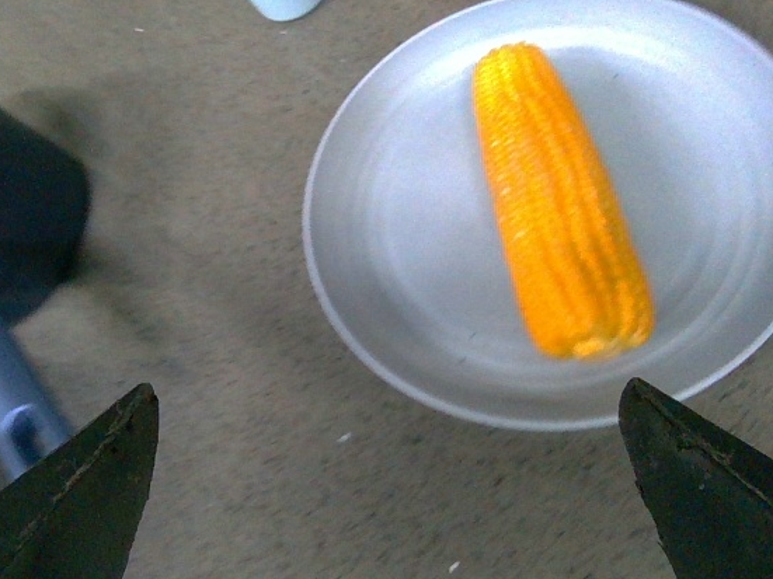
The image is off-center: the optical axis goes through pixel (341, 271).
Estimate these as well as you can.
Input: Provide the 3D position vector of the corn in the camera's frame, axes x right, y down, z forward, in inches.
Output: (3.6, 0.3, 8.3)
